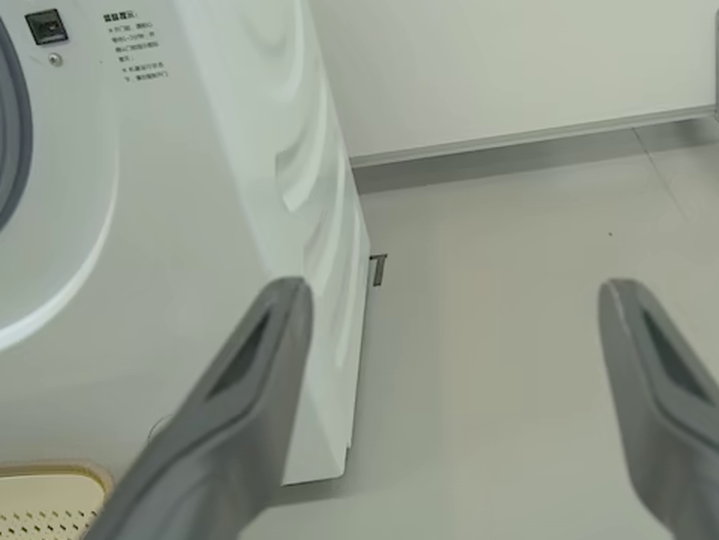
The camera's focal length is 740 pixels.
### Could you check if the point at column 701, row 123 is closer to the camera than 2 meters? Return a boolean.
True

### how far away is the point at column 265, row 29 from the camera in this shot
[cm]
66.6

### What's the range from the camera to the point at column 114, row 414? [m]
0.641

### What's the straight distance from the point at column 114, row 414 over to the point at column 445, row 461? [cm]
30.2

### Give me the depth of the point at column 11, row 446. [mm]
662

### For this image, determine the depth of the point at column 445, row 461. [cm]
70.7

